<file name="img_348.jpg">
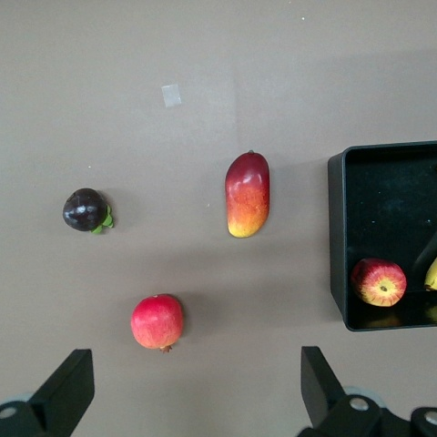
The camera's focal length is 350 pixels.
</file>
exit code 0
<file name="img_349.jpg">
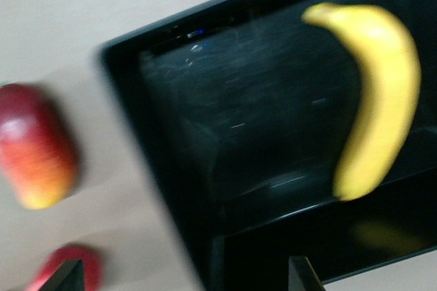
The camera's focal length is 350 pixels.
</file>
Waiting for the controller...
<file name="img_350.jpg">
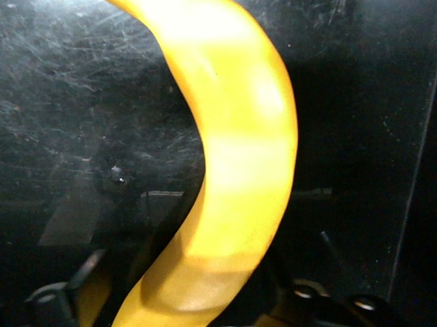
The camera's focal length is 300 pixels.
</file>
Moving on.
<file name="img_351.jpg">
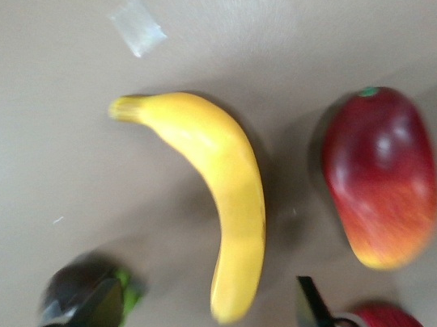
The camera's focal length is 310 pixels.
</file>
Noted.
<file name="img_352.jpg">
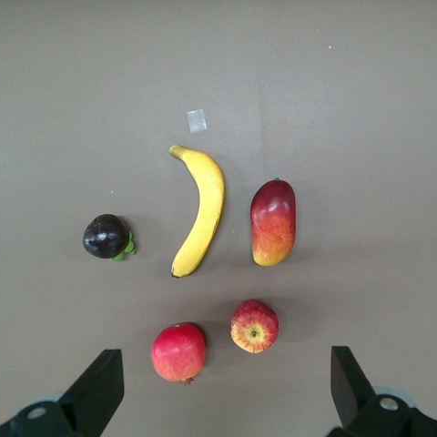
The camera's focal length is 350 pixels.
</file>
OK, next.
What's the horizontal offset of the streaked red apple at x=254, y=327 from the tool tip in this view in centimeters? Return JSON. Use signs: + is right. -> {"right_cm": 1.4}
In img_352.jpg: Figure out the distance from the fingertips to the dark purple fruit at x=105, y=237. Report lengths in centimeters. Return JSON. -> {"value_cm": 36.7}
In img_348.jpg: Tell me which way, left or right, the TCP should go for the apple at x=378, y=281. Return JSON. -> {"value": "right"}
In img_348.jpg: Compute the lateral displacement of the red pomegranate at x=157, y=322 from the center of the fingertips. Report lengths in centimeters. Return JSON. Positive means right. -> {"right_cm": -8.2}
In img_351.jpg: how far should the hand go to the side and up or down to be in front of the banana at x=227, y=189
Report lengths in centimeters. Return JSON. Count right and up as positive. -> {"right_cm": 0.9, "up_cm": 4.6}
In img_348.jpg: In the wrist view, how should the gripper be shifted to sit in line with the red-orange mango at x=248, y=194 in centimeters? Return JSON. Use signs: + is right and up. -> {"right_cm": 4.6, "up_cm": 7.1}
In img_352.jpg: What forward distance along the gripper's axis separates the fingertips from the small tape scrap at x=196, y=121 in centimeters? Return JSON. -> {"value_cm": 35.9}
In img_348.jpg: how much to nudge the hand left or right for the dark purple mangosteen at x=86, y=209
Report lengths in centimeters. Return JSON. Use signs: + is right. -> {"right_cm": -17.8}
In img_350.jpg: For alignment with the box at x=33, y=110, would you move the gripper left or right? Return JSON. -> {"value": "left"}
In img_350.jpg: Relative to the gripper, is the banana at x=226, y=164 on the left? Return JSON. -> {"value": false}
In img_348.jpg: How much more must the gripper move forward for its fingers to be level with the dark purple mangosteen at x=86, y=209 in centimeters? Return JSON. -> {"value_cm": 33.2}
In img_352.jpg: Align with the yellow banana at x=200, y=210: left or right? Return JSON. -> {"value": "left"}
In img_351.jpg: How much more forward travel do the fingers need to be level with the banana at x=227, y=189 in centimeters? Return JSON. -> {"value_cm": 3.8}
